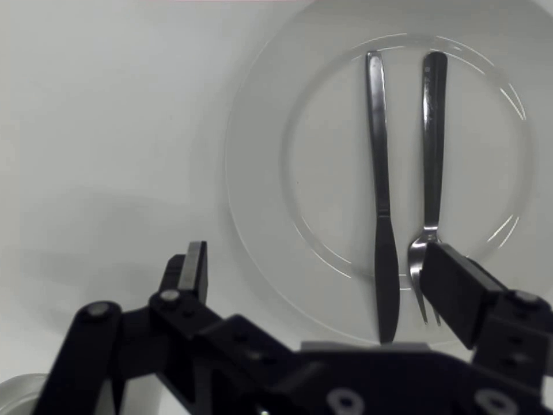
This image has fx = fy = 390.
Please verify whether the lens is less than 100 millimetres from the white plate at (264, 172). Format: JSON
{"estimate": false}

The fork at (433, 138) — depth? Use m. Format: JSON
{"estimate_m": 0.290}

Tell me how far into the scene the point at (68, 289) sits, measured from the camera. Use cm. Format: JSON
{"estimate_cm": 29.1}

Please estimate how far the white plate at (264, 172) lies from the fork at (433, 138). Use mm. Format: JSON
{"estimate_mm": 121}

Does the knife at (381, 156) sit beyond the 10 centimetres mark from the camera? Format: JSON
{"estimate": true}

